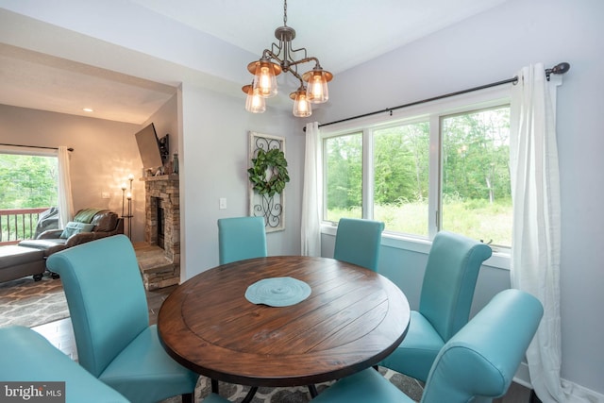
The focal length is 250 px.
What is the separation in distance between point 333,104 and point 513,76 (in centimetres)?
169

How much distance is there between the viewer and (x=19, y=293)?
3160mm

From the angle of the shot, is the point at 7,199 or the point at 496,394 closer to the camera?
the point at 496,394

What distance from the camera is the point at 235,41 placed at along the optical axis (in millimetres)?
2414

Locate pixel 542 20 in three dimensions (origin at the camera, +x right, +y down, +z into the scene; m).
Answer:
(1.59, -1.20, 1.66)

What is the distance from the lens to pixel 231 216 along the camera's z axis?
2914 mm

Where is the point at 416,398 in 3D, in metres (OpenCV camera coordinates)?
(0.73, 1.25, 1.60)

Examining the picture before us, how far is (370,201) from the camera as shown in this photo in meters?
2.81

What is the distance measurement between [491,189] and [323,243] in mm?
1858

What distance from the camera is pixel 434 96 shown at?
216cm

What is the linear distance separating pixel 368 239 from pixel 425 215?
69cm

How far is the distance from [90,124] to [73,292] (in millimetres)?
5248

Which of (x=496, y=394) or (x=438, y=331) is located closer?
(x=496, y=394)

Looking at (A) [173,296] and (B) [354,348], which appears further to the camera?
(A) [173,296]

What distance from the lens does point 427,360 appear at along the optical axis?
126cm

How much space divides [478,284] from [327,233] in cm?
162

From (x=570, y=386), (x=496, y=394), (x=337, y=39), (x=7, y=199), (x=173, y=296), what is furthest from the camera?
(x=7, y=199)

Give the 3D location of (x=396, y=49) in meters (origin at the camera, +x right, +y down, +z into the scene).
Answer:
(0.91, -1.45, 2.41)

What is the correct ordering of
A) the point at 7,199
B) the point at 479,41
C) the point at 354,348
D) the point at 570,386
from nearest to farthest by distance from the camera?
the point at 354,348
the point at 570,386
the point at 479,41
the point at 7,199

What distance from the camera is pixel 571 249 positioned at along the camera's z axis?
5.28 ft

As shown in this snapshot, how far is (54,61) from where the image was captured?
106 inches

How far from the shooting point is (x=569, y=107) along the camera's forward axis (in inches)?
62.6

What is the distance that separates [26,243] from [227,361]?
474 centimetres
